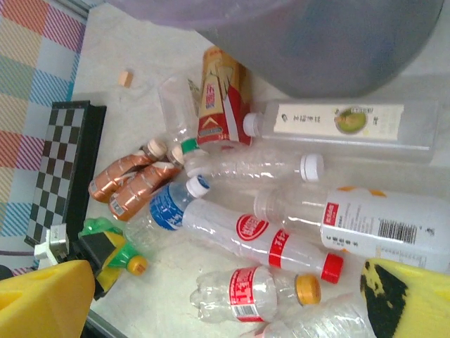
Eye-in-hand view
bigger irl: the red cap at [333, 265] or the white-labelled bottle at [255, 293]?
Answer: the white-labelled bottle
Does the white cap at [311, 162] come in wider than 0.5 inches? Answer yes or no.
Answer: yes
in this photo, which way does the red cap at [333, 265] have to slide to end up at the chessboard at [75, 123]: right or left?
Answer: left
